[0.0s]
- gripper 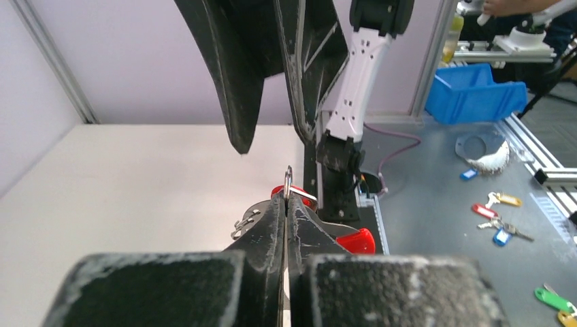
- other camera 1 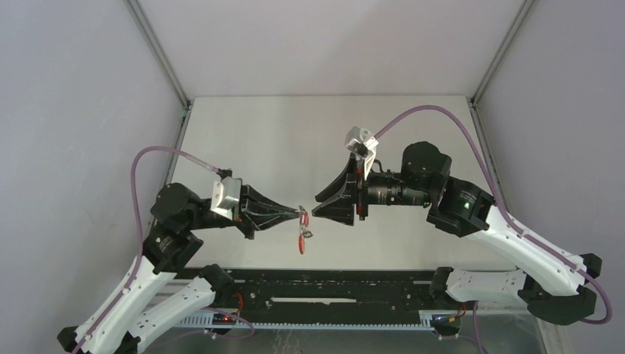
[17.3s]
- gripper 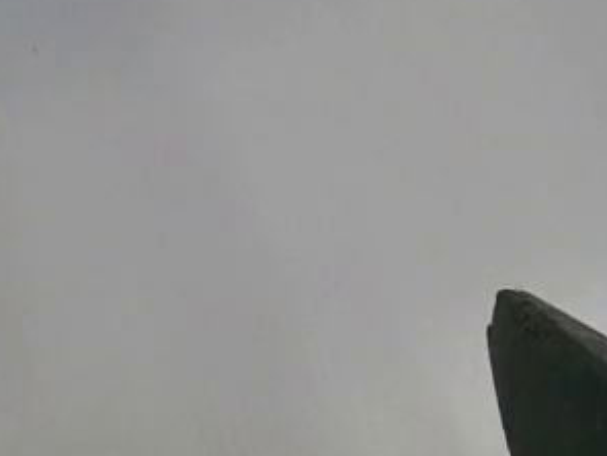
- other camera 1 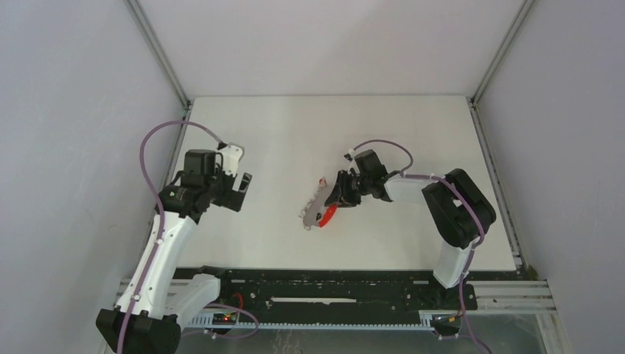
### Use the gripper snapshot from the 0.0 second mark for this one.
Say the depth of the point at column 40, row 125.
776 millimeters

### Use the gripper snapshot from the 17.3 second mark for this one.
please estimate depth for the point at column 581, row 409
114 millimeters

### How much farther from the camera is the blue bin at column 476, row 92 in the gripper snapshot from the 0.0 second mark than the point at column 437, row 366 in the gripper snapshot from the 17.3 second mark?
430 millimeters

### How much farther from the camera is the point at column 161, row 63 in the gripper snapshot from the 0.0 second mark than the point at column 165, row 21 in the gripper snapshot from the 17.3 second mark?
497 millimeters

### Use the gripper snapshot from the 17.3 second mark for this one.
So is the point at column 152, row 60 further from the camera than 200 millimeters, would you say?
Yep

